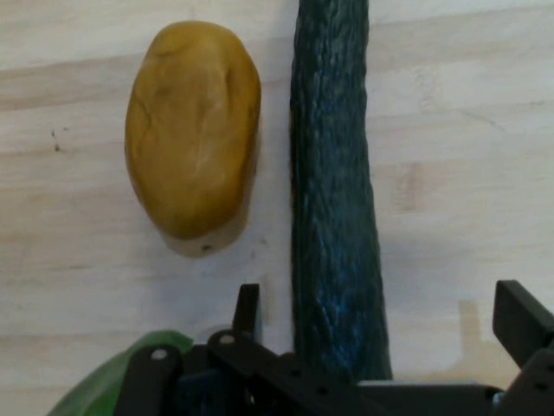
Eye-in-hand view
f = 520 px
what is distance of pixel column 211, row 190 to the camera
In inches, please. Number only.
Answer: 8.1
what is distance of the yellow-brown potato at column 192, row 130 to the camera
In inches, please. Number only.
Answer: 8.0
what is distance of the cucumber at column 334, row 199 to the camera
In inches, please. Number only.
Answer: 8.3
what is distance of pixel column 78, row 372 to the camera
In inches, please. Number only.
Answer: 9.8
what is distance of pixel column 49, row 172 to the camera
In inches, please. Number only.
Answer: 10.8
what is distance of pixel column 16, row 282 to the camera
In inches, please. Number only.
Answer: 10.4
